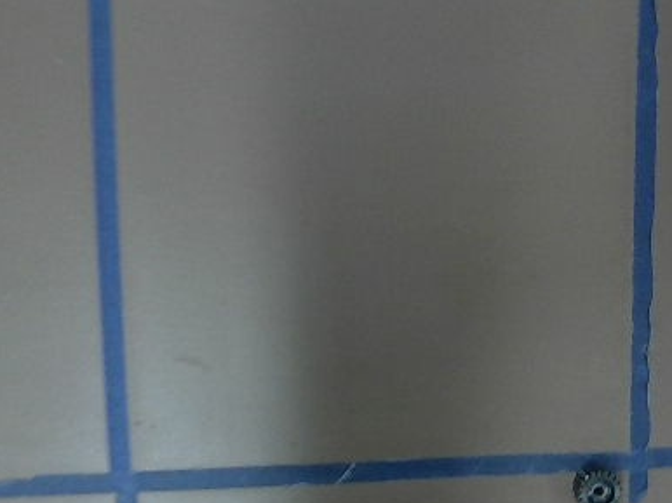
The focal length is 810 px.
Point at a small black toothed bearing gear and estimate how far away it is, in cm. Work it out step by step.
Pixel: (598, 488)
Edge pixels: (573, 489), (620, 489)
Size in pixels = 620 − 573 = 47 px
Physical size ≈ 2.3 cm
Depth = focal length × physical size / size in pixels = 810 × 2.3 / 47 = 39.6 cm
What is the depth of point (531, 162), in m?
0.370
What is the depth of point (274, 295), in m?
0.372
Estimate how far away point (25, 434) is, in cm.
37.5
